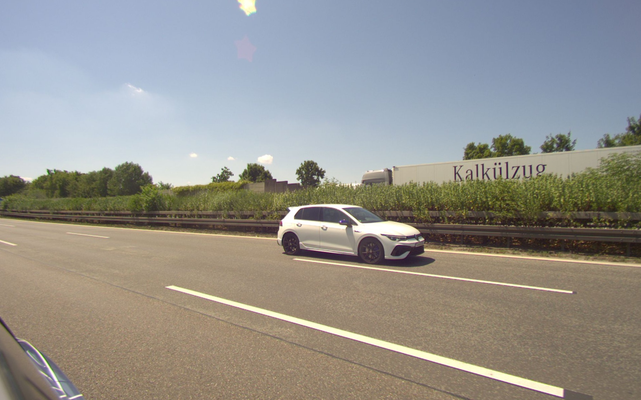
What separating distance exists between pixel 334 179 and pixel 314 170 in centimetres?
3242

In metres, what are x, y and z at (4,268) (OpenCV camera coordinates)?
(-7.72, 1.64, 8.11)

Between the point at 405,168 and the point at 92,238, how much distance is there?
19.2 metres

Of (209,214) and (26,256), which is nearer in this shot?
(26,256)

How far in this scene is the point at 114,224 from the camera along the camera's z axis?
26.6 metres

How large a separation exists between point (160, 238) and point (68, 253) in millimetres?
4928

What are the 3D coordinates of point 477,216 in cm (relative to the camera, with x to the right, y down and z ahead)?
(570, 59, 1233)

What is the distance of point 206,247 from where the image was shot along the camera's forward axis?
1132cm

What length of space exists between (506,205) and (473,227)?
1.12m

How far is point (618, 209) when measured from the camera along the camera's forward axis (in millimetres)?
8598

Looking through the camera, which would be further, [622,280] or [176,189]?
[176,189]

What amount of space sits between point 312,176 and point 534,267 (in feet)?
138

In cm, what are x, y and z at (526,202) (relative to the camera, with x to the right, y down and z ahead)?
(601, 9, 996)

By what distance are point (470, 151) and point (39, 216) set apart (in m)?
46.1

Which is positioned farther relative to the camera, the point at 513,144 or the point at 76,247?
the point at 513,144

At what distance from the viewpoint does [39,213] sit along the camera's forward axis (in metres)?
37.8

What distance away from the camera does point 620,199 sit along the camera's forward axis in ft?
28.6

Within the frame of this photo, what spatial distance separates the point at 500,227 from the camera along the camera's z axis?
1005 cm

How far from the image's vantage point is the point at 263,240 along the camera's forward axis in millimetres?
10340

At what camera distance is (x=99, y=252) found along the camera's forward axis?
35.9 ft

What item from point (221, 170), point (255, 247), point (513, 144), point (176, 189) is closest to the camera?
point (255, 247)

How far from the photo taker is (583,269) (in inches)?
274

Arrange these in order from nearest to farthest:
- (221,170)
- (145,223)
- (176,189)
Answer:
(145,223), (176,189), (221,170)
